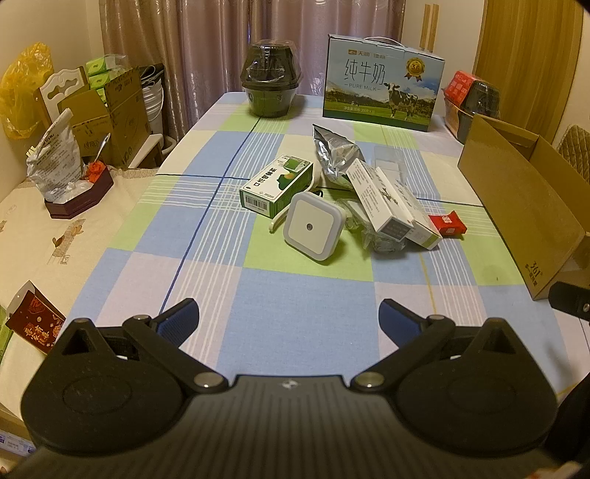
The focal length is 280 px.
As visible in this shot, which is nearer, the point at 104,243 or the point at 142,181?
the point at 104,243

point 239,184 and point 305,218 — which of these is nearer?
point 305,218

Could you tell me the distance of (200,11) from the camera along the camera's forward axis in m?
1.091

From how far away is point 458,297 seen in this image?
10.89 inches

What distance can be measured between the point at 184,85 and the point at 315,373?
1700 millimetres

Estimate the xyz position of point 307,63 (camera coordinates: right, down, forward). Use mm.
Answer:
(99, -968, 1340)

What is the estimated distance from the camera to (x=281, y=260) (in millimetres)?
313

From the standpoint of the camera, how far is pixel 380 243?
1.004 feet

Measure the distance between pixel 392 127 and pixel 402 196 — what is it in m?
0.360

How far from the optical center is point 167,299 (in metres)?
0.267

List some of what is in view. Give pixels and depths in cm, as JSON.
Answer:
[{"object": "silver foil pouch", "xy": [334, 157], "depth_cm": 41.2}, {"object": "dark tray", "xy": [68, 184], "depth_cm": 75.0}, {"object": "red packet", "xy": [447, 223], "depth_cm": 33.8}, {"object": "white square night light", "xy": [312, 227], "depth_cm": 30.1}, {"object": "dark wrapped pot", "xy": [271, 85], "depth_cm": 51.7}, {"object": "blue milk carton", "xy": [382, 98], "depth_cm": 55.8}]

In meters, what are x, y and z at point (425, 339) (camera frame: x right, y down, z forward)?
(0.044, 0.034, 0.077)

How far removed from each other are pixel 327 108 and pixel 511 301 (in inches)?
21.43

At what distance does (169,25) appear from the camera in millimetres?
1097

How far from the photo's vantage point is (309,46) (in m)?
1.272

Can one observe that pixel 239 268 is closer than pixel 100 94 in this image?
Yes

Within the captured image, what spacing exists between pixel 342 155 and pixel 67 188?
3.099ft

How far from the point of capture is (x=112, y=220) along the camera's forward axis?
0.741 m
